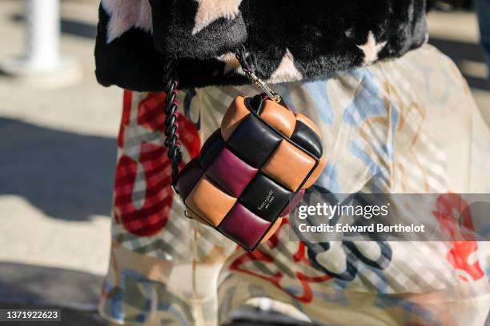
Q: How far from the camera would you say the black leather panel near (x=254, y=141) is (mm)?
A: 1396 mm.
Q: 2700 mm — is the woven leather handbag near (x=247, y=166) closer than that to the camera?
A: Yes.
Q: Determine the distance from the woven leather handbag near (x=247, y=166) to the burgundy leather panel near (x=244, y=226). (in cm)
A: 7.4 cm.
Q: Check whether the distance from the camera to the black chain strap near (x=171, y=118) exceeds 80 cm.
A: Yes.
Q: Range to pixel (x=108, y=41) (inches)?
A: 58.6 in.
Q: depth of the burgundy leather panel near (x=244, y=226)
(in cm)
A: 141.9 cm.
